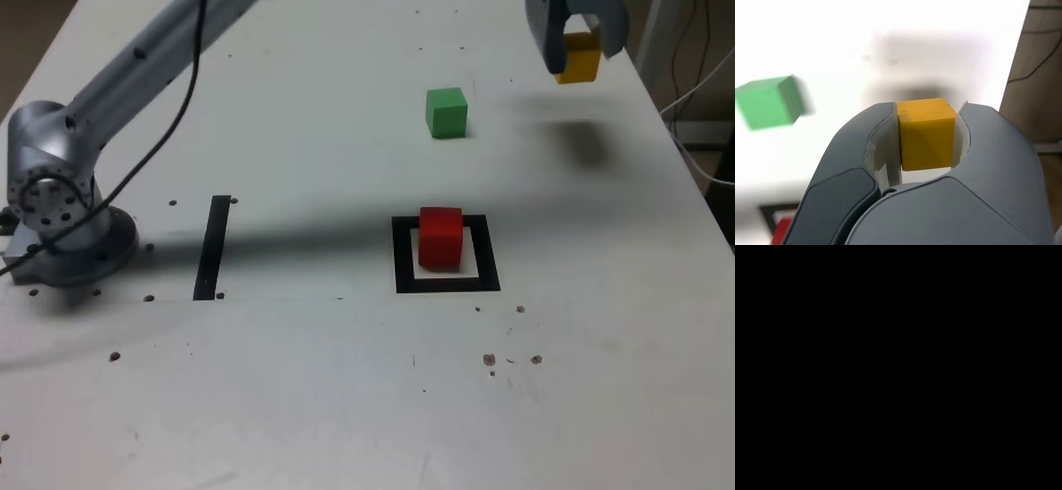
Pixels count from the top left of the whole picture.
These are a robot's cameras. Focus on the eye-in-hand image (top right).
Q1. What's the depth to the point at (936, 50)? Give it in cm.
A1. 21.1

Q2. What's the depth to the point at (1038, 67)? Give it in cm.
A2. 99.9

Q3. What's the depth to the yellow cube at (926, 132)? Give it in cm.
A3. 11.6

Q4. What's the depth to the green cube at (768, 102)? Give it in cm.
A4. 17.5

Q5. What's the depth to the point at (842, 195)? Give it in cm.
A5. 6.7

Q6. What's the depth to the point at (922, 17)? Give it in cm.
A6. 19.5

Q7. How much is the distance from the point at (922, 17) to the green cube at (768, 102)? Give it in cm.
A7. 16.4

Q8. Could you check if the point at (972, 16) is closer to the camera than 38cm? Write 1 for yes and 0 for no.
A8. 1

